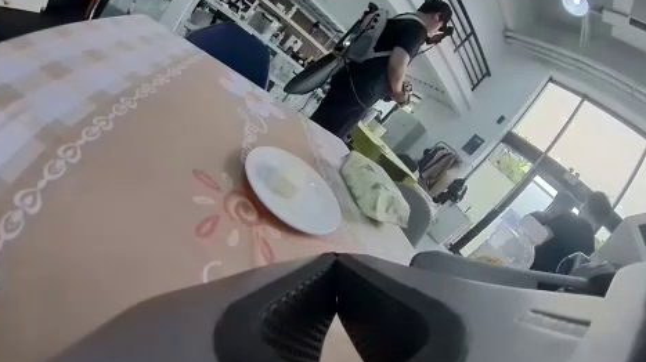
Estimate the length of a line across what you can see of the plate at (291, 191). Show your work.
Physical size ≈ 15.1 cm
Edge pixels: (246, 154), (338, 228)
Size in pixels = √((338 - 246)² + (228 - 154)²) = 118 px
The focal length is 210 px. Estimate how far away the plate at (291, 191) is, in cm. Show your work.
Depth = focal length × physical size / size in pixels = 210 × 15.1 / 118 = 26.9 cm
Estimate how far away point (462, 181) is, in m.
3.660
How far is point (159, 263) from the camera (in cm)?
9.9
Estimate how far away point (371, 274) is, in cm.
8.0
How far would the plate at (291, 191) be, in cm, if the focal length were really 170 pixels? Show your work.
Depth = focal length × physical size / size in pixels = 170 × 15.1 / 118 = 21.8 cm
